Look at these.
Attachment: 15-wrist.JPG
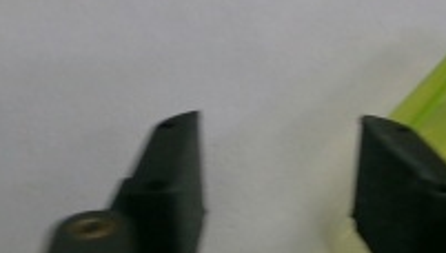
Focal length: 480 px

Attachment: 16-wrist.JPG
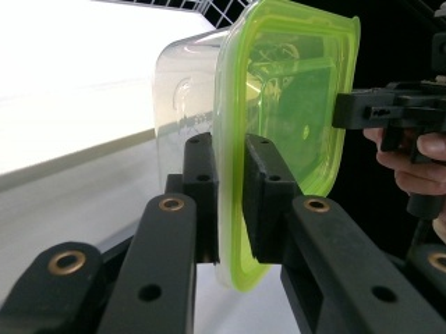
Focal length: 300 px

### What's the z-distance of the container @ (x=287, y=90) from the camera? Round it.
19 cm

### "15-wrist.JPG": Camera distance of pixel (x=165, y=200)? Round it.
8 cm

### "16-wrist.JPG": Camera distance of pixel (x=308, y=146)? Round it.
22 cm

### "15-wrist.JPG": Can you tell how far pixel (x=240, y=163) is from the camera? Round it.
18 cm

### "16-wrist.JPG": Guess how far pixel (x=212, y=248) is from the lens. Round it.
8 cm

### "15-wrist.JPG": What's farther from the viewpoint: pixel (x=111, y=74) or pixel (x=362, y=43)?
pixel (x=362, y=43)

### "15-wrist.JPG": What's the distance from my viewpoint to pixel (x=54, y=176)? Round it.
15 cm

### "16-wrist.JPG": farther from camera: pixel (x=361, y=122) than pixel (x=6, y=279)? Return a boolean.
false

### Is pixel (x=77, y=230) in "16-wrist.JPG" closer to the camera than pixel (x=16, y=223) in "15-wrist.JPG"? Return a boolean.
false

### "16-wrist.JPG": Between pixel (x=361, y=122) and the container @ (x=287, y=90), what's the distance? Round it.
6 cm

